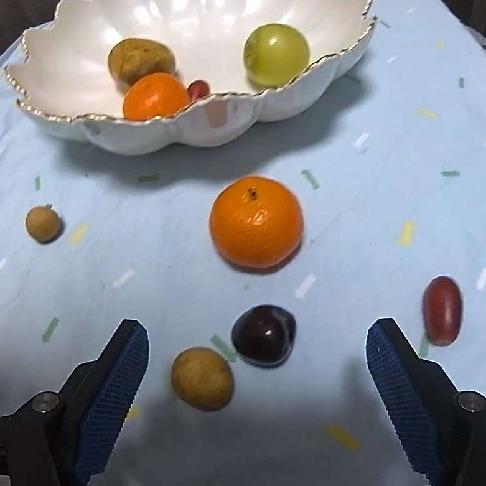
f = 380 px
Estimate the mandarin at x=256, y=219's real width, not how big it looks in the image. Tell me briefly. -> Just about 0.045 meters.
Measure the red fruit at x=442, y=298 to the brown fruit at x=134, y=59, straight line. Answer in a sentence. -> I get 0.248 meters.
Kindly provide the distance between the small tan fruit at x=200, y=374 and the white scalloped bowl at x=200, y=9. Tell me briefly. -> Somewhere around 0.341 meters.
